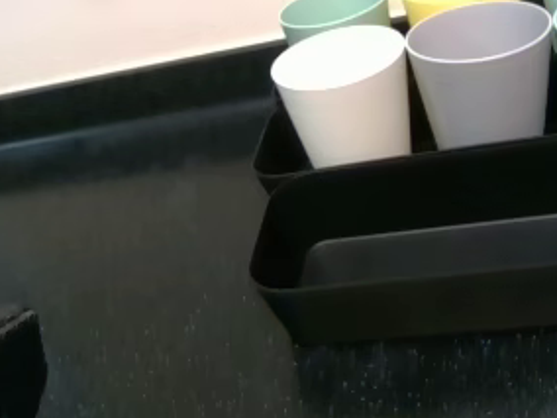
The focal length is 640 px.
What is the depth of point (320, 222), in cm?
35.5
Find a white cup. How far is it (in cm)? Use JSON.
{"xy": [322, 59], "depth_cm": 38.7}
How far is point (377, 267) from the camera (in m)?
0.335
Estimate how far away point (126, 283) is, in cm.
38.3
